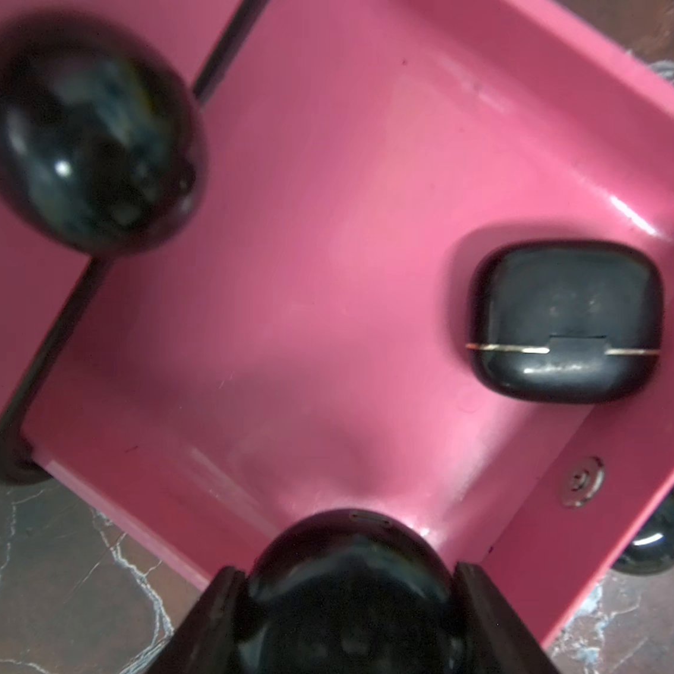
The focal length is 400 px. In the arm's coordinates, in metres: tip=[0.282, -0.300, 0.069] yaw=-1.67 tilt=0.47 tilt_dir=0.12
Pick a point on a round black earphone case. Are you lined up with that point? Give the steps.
Round black earphone case: pixel (350, 617)
Going straight down, the gripper lands at: (348, 580)
Error right in the image ≈ 0.003 m
Error up in the image ≈ 0.007 m (measured in the arm's xy plane; from this camera angle, the point appears below the landing spot)
Image right, in the arm's axes = (cos(yaw), sin(yaw)) = (cos(-1.67), sin(-1.67)) = (-0.099, -0.995)
Image up, in the arm's axes = (-sin(yaw), cos(yaw)) = (0.995, -0.099)
Move = error right × image right + error up × image up = 0.003 × (-0.099, -0.995) + 0.007 × (0.995, -0.099) = (0.007, -0.004) m
Target = tip + move = (0.282, -0.300) + (0.007, -0.004) = (0.289, -0.304) m
Length of the move = √(0.007² + (-0.004)²) = 0.008 m
Lined up (within 0.02 m)? 0.008 < 0.02, so yes
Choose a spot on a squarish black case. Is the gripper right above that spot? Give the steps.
Squarish black case: pixel (566, 322)
Going straight down, the gripper lands at: (348, 580)
Error right in the image ≈ 0.058 m
Error up in the image ≈ 0.058 m
Image right, in the arm's axes = (cos(yaw), sin(yaw)) = (cos(-1.67), sin(-1.67)) = (-0.099, -0.995)
Image up, in the arm's axes = (-sin(yaw), cos(yaw)) = (0.995, -0.099)
Move = error right × image right + error up × image up = 0.058 × (-0.099, -0.995) + 0.058 × (0.995, -0.099) = (0.052, -0.063) m
Target = tip + move = (0.282, -0.300) + (0.052, -0.063) = (0.334, -0.363) m
Length of the move = √(0.052² + (-0.063)²) = 0.082 m
Lined up (within 0.02 m)? 0.082 ≥ 0.02, so no
